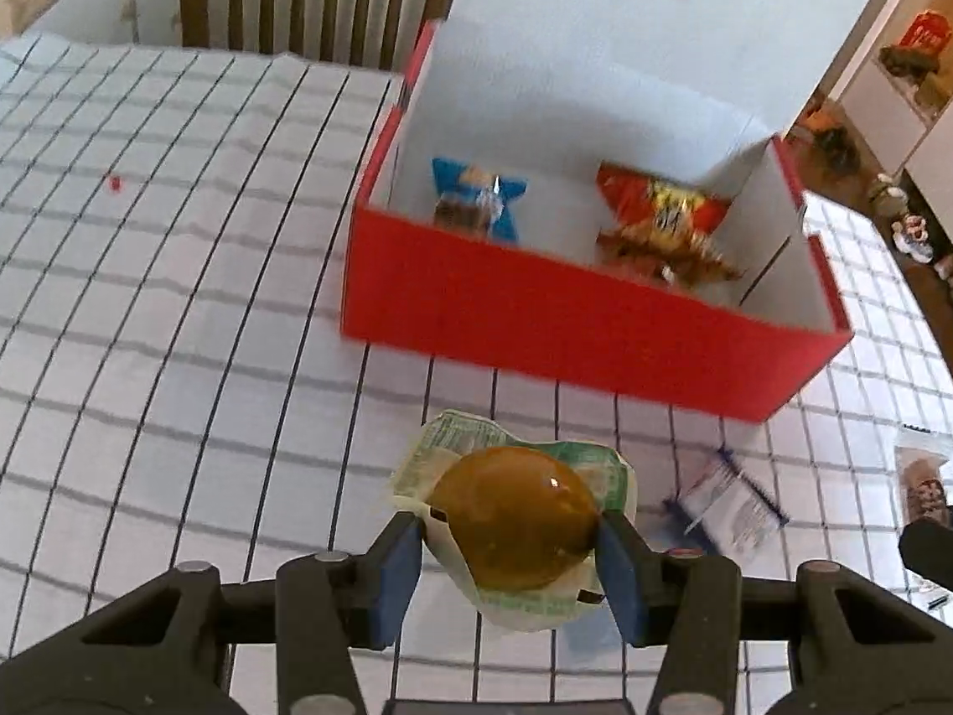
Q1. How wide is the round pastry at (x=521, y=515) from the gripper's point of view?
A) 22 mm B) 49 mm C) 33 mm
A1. C

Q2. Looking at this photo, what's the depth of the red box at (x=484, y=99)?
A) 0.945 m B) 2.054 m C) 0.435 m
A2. C

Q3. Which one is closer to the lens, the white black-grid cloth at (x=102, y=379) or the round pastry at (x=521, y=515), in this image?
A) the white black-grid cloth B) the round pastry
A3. B

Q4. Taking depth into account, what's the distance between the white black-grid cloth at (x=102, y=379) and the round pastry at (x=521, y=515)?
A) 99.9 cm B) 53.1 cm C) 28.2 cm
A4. C

